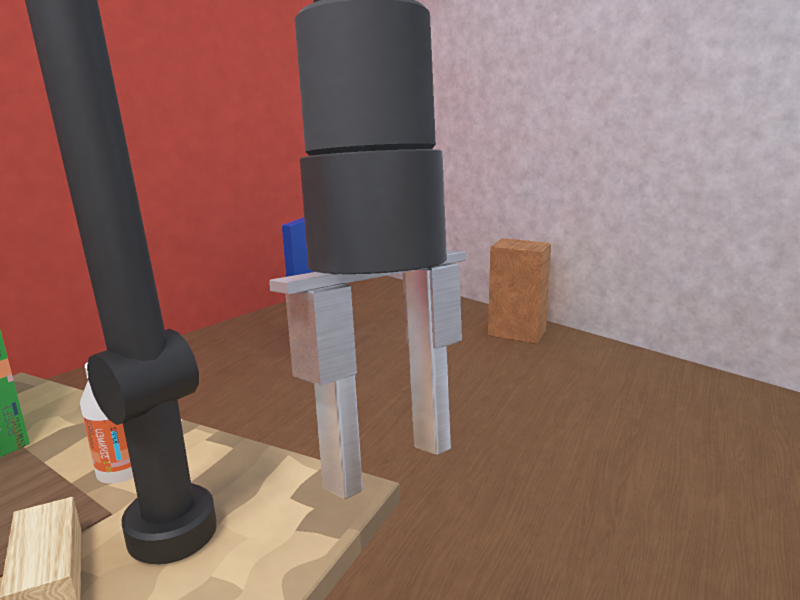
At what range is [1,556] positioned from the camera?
0.605m

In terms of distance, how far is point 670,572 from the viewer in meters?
1.721

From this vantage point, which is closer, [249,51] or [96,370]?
[96,370]

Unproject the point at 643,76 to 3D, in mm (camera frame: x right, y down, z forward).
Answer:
(1046, -960, 2731)

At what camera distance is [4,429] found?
760 mm

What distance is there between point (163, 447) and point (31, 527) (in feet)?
0.475

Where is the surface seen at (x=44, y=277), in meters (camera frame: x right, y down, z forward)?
(-1.566, -0.099, 2.802)

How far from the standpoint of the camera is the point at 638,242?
294.4cm

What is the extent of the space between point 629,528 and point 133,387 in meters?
1.738

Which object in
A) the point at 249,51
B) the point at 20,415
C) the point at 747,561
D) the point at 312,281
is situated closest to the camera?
the point at 312,281

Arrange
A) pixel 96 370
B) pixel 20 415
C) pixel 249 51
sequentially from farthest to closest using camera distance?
pixel 249 51 > pixel 20 415 > pixel 96 370

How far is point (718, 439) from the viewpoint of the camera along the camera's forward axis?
231.6 cm

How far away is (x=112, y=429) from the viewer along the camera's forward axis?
69.1 centimetres

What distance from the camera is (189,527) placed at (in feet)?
1.943

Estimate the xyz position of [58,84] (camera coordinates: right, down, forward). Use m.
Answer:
(-0.254, -0.160, 0.473)

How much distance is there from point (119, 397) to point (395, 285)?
11.496ft

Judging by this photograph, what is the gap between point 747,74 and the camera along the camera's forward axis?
2457 millimetres

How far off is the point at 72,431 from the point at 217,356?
2318 millimetres

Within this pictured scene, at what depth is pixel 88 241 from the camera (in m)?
0.509

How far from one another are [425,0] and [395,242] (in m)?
3.487

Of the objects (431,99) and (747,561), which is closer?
(431,99)

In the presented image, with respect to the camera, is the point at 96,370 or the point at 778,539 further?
the point at 778,539

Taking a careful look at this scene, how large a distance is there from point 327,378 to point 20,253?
9.430 ft
